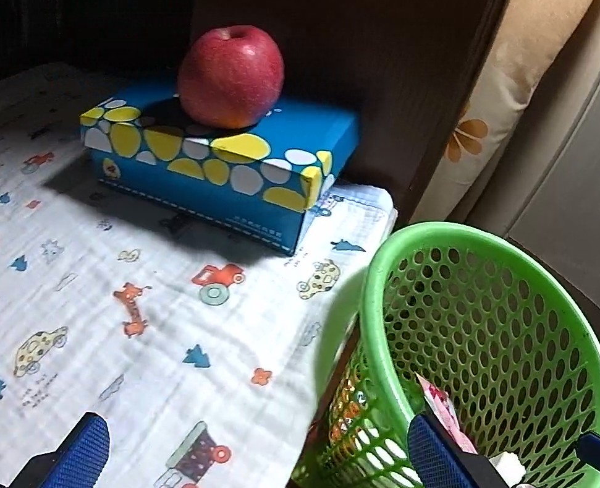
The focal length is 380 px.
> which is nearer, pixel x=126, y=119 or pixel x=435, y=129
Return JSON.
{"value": "pixel x=126, y=119"}
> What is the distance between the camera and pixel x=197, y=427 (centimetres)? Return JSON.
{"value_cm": 20.3}
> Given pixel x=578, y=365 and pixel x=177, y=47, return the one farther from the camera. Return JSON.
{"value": "pixel x=177, y=47"}
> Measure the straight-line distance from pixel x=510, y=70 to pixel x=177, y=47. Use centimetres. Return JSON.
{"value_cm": 54.4}
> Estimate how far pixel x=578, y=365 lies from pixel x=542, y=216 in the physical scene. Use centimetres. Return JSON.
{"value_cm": 34.9}
